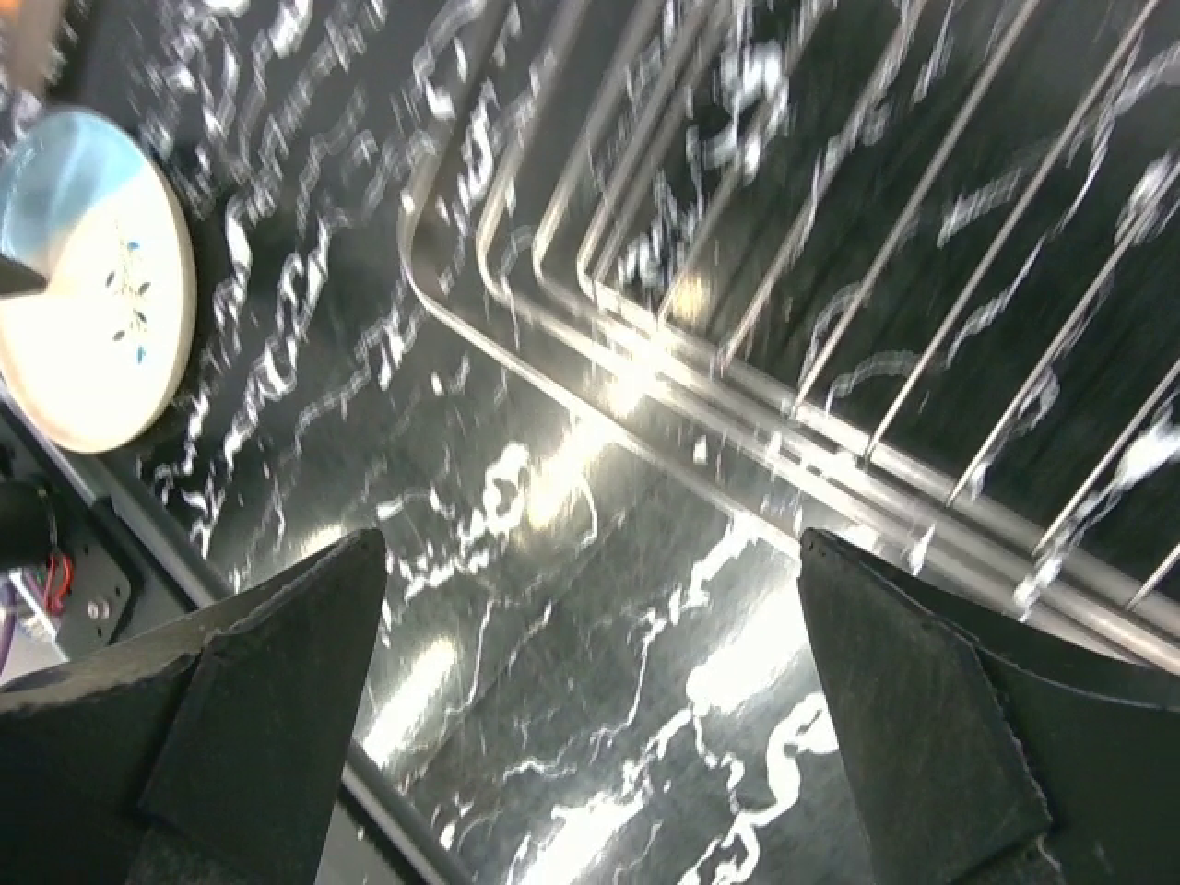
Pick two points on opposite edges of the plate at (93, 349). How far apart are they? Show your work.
True span: about 20.6 cm
Opposite edges: (97, 117), (97, 450)
Apparent span = 450 - 117 = 333 px
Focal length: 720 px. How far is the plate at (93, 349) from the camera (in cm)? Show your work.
Distance from the camera = focal length * true span / apparent span = 720 * 20.6 / 333 = 44.5 cm
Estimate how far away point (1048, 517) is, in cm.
24.7
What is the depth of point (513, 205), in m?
0.325
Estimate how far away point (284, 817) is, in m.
0.101
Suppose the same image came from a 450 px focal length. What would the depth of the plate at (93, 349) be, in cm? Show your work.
Distance from the camera = focal length * true span / apparent span = 450 * 20.6 / 333 = 27.8 cm
